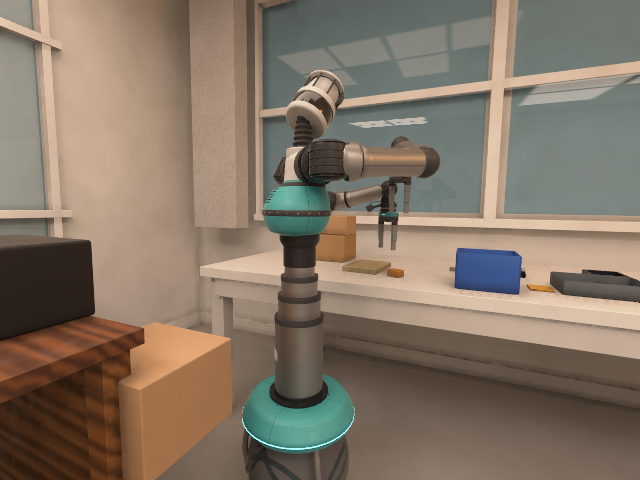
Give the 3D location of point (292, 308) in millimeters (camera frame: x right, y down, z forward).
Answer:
(-83, 206, 978)

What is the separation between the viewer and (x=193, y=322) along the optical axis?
2.74m

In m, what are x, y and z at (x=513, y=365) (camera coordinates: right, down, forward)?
(1.131, 0.734, 1.902)

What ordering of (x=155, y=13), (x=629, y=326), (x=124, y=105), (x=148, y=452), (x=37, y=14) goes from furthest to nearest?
(x=155, y=13) → (x=124, y=105) → (x=37, y=14) → (x=629, y=326) → (x=148, y=452)

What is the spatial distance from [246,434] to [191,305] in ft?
6.11

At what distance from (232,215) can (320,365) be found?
4.873ft

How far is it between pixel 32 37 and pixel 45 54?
8.1cm

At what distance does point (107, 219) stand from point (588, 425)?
285.2cm

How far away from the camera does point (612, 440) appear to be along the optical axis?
1.43 metres

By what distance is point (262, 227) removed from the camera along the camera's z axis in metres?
2.52

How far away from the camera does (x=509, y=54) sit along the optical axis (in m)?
1.78

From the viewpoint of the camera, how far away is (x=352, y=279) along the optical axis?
1285 mm

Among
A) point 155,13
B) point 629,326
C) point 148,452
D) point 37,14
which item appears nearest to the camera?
point 148,452

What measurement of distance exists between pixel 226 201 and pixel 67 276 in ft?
5.24

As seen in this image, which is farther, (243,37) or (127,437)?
(243,37)

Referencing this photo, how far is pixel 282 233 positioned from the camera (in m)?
0.94

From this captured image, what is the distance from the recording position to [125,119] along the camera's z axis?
215.1 cm

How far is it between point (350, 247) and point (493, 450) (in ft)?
3.55

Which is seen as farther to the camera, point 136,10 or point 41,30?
point 136,10

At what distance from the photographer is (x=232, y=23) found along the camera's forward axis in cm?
212.7

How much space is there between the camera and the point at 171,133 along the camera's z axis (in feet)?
8.17

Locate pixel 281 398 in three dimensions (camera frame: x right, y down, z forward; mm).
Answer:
(-119, 491, 1007)

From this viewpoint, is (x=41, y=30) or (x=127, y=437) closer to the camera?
(x=127, y=437)
